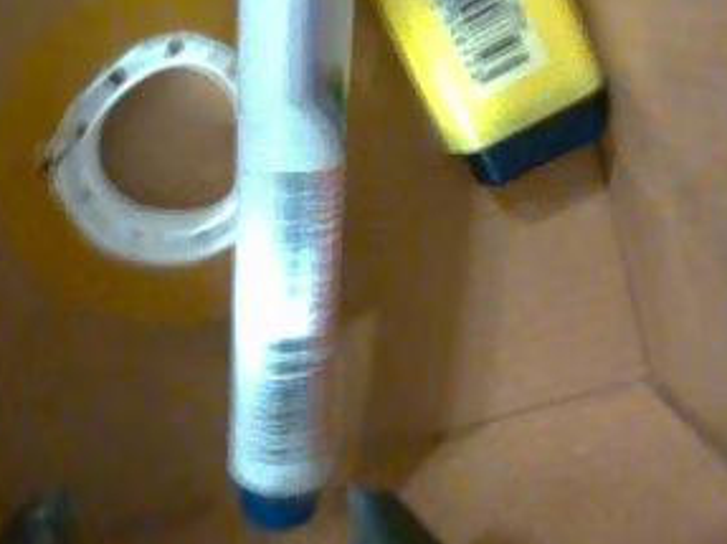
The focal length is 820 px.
- Estimate the distance between the camera and pixel (614,340).
1. 11.8 cm 2. 16.8 cm
- 2. 16.8 cm
- Is the distance from the camera to pixel (543,264) greater than the distance to pixel (702,6)?
1. No 2. Yes
- 2. Yes
- distance camera pixel (624,150)
1. 29.4 cm 2. 3.5 cm 3. 7.1 cm 4. 14.4 cm
- 4. 14.4 cm
- Does the gap between the lens and pixel (44,256) exceed 6 cm?
1. Yes 2. No
- 1. Yes
- Report the depth value at pixel (639,51).
1. 54.3 cm 2. 26.1 cm 3. 6.0 cm 4. 12.5 cm
- 4. 12.5 cm
- Can you measure pixel (469,34) to pixel (624,150)?
1. 5.6 cm 2. 3.3 cm 3. 2.0 cm 4. 1.2 cm
- 2. 3.3 cm
- How far away from the viewer does pixel (469,34) sit?
1. 28.1 cm 2. 13.1 cm 3. 6.2 cm
- 2. 13.1 cm
